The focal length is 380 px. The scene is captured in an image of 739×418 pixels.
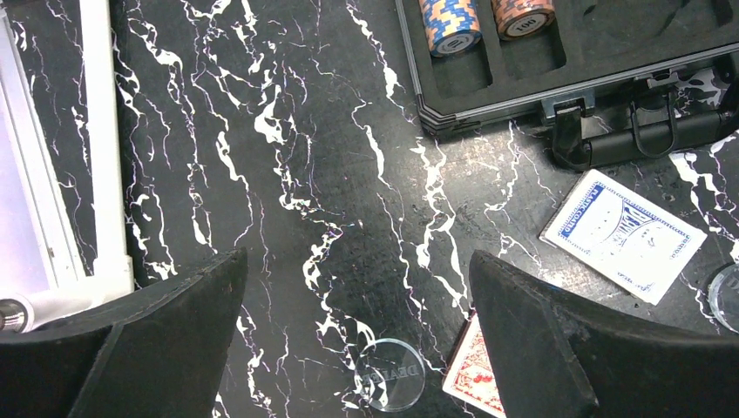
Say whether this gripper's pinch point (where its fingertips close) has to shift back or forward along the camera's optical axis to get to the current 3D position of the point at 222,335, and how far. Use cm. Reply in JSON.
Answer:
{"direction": "back", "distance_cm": 2.5}

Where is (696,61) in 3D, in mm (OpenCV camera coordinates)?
(225, -102, 251)

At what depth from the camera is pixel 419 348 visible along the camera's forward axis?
0.337 m

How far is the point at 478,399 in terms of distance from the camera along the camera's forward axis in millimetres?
308

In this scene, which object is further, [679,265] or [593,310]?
[679,265]

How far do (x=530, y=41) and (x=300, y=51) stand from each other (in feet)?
0.676

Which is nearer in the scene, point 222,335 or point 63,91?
point 222,335

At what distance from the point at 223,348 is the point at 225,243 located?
26.7 centimetres

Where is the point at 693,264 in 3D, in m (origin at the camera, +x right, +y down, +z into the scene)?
(0.262, 0.041, 0.294)

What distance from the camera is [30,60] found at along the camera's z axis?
0.431 meters

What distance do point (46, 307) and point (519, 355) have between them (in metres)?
0.354

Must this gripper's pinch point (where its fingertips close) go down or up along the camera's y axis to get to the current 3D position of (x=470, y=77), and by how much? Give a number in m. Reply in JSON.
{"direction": "up", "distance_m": 0.127}

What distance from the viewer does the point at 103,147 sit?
382 mm

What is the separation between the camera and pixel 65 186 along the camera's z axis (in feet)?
1.373

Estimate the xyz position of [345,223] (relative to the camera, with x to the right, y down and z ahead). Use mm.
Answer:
(-16, 10, 352)

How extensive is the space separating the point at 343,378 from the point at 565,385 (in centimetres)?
30.1

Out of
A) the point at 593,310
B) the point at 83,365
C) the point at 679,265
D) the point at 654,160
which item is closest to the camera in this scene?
the point at 83,365

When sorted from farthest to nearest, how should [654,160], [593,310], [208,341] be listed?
[654,160]
[208,341]
[593,310]

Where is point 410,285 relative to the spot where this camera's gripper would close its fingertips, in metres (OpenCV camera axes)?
(0.046, 0.047, 0.190)

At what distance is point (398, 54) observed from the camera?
13.57 inches

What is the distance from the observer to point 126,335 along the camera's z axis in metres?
0.074

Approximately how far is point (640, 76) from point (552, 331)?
25.8cm

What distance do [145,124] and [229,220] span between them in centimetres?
14.4

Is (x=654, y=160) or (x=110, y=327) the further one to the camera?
(x=654, y=160)

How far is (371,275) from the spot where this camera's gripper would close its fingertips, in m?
0.201

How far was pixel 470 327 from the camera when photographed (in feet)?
1.022

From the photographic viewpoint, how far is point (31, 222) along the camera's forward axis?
45.9cm
